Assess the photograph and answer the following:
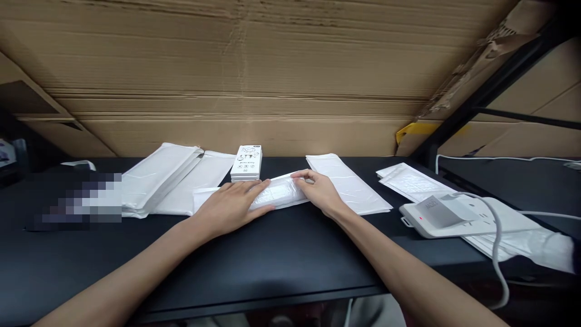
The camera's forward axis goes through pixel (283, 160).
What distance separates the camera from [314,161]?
42.8 cm

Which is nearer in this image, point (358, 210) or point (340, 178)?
point (358, 210)

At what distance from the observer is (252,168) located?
342 mm

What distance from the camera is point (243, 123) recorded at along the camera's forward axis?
396mm

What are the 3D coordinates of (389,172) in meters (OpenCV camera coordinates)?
(0.296, 0.045, 0.389)

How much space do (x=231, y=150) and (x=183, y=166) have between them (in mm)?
145

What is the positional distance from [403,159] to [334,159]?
313mm

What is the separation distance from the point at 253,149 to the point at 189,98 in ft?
0.721

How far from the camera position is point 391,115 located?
0.426 m

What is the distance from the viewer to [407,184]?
1.125 ft

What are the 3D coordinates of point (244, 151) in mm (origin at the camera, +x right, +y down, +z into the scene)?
(-112, -34, 405)

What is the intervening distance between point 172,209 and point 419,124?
2.285ft

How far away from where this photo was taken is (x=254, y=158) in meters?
0.378

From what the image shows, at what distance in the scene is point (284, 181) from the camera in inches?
11.87

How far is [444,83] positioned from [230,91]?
54.9 centimetres

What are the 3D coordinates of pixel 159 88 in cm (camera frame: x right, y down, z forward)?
(-27.1, -20.6, 30.5)

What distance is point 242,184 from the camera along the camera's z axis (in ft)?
0.881

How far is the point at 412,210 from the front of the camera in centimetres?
27.8

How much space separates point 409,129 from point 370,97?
203 millimetres
